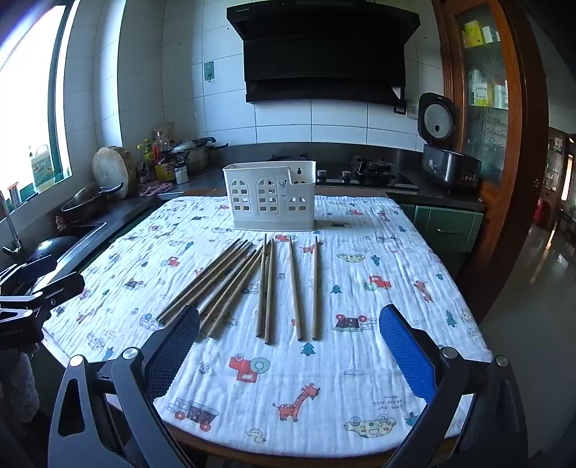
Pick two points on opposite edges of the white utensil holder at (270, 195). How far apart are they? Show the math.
Real span ~ 18.9 cm
Edges: (228, 196), (314, 196)
Span in pixels = 314 - 228 = 86 px
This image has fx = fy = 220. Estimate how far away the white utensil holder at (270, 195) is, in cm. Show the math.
Distance = focal length * real span / span in pixels = 220 * 18.9 / 86 = 48.3 cm
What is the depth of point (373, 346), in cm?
23.3
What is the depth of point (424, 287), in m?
0.311
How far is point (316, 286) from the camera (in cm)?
33.1
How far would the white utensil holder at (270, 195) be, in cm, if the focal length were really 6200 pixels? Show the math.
Distance = focal length * real span / span in pixels = 6200 * 18.9 / 86 = 1362.6 cm
